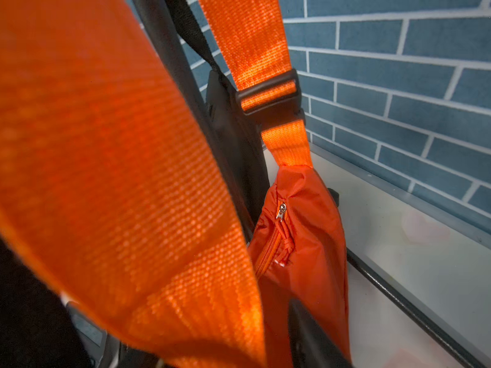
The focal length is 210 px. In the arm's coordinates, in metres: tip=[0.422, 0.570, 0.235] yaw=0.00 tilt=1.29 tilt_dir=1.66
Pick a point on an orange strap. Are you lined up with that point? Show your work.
Orange strap: at (246, 23)
Spot straight below the gripper: below the image
Error right in the image: about 0.035 m
Error up in the image: about 0.116 m
Image right, in the arm's axes = (cos(yaw), sin(yaw)) = (cos(0.00), sin(0.00)) = (1.000, 0.000)
Image up, in the arm's axes = (-sin(yaw), cos(yaw)) = (0.000, 1.000)
Move = error right * image right + error up * image up = 0.035 * (1.000, 0.000) + 0.116 * (0.000, 1.000) = (0.035, 0.116) m
Target = tip + move = (0.422, 0.570) + (0.035, 0.116) = (0.457, 0.686) m
Length of the move = sqrt(0.035^2 + 0.116^2) = 0.121 m
Lined up (within 0.02 m)? 0.121 >= 0.02, so no
